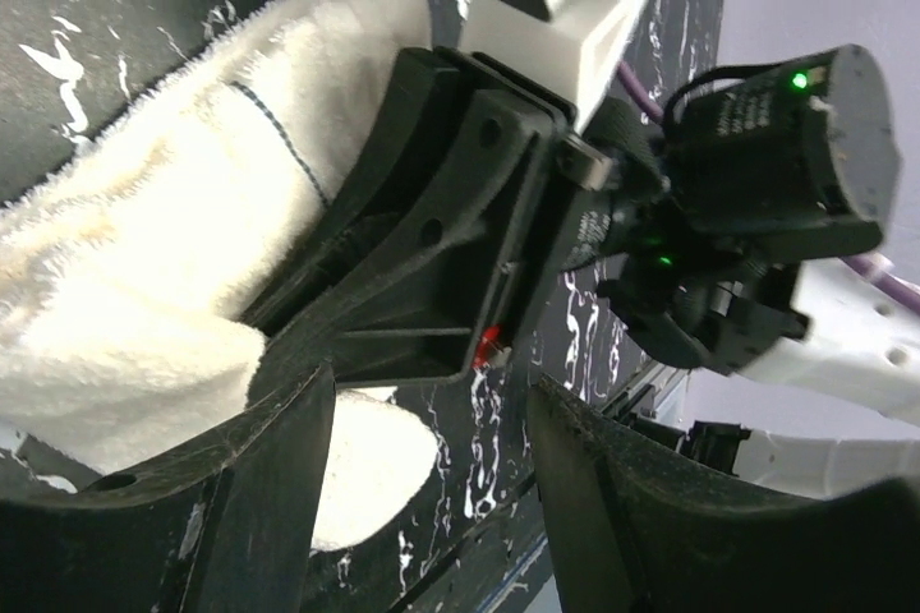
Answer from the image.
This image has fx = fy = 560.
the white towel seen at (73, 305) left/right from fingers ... 8.4 centimeters to the left
